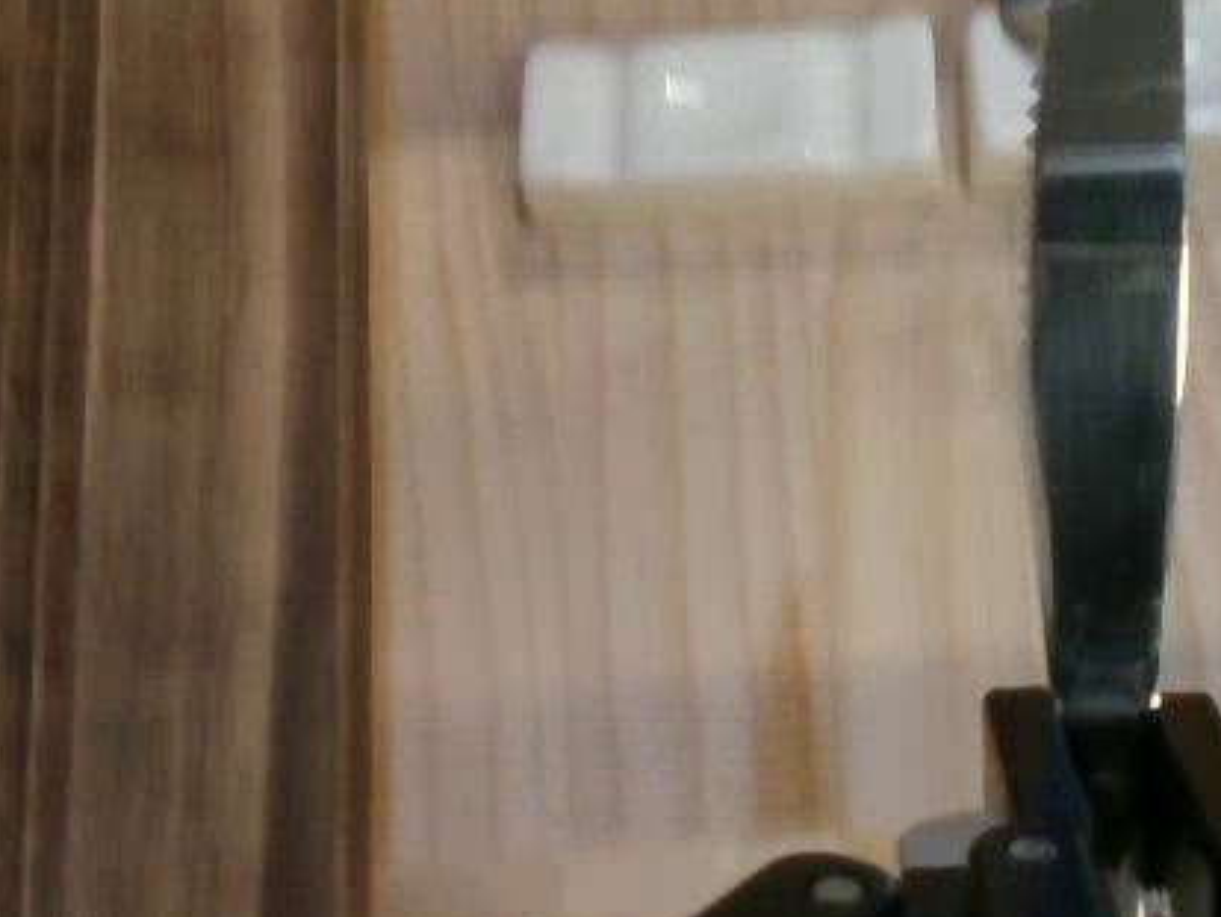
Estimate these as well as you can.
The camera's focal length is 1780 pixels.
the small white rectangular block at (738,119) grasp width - 4.5 cm
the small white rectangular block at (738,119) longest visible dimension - 10.2 cm
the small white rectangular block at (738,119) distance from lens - 43.8 cm
